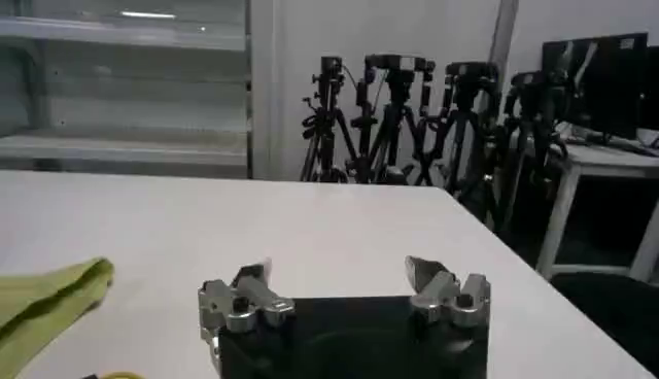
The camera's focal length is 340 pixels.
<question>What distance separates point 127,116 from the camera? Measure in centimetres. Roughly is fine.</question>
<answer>144 centimetres</answer>
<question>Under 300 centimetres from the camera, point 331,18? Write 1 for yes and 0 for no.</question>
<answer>1</answer>
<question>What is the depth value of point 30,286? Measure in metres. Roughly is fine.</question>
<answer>0.33 metres</answer>
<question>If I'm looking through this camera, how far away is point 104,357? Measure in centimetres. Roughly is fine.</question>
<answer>27 centimetres</answer>
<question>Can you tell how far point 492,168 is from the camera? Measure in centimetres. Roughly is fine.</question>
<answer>123 centimetres</answer>
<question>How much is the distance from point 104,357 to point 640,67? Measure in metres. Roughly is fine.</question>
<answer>1.63 metres</answer>
